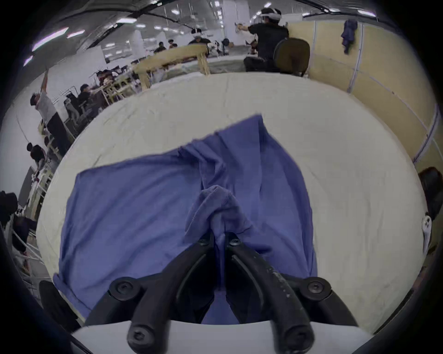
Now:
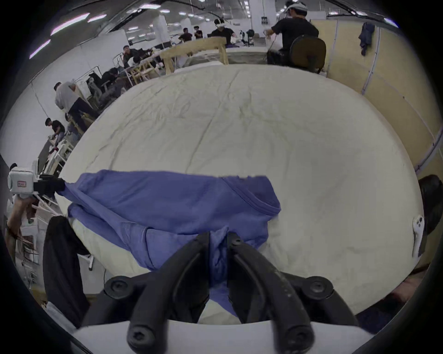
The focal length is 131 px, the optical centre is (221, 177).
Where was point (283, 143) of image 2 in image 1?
[329, 197]
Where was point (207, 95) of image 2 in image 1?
[196, 117]
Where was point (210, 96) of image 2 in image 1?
[201, 118]
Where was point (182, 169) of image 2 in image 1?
hidden
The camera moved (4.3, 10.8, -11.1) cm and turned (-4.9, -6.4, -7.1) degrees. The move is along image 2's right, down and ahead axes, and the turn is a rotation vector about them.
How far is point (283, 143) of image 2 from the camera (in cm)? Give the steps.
In image 1: (329, 197)
Lens distortion: too large to triangulate
Depth by eye ~ 24.3 cm
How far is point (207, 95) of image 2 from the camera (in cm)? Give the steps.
In image 1: (196, 117)
Lens distortion: too large to triangulate
Depth by eye ~ 39.9 cm
